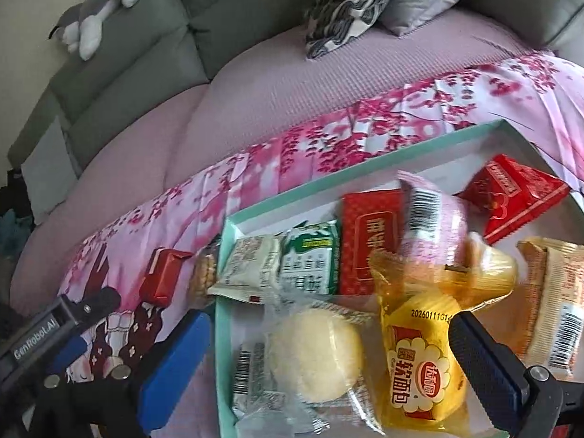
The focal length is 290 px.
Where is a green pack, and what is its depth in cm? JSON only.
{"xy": [312, 258], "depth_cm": 21.5}
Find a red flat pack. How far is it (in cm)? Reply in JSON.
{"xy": [371, 242], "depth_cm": 22.2}
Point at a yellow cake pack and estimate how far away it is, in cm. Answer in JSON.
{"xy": [420, 370], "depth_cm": 12.2}
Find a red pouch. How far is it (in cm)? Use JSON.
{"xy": [515, 195], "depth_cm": 15.9}
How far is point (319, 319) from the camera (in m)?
0.158
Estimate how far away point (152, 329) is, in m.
0.272
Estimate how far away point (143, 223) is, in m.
0.397
